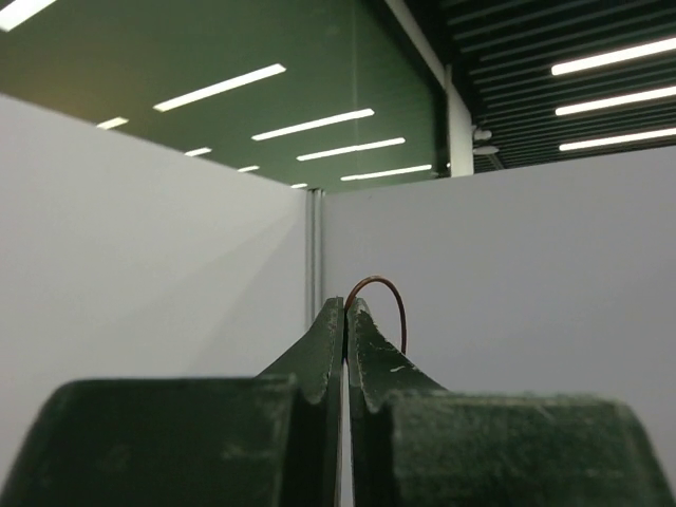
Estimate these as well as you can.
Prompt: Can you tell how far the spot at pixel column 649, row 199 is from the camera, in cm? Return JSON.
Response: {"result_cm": 65.8}

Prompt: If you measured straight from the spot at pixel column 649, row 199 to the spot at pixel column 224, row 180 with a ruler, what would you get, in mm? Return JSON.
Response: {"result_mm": 712}

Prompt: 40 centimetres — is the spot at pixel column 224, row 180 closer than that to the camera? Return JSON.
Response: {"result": false}

